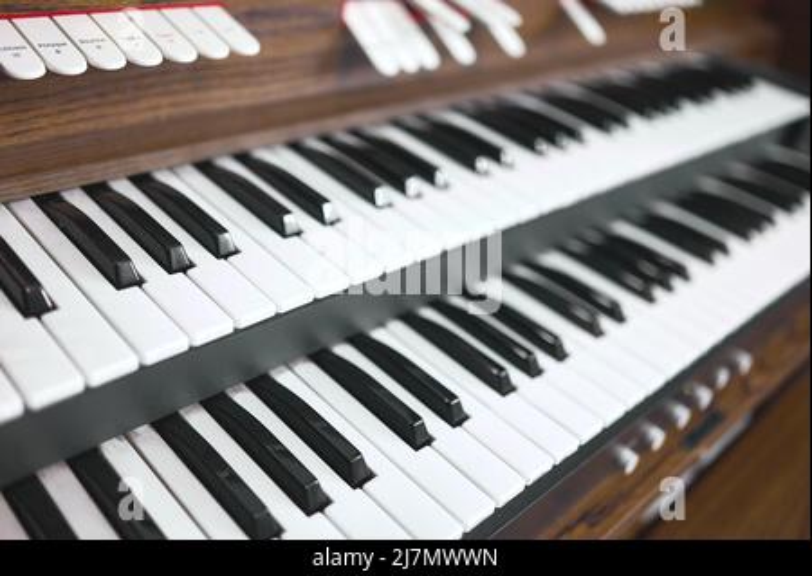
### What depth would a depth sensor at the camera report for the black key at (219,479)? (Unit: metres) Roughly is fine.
0.45

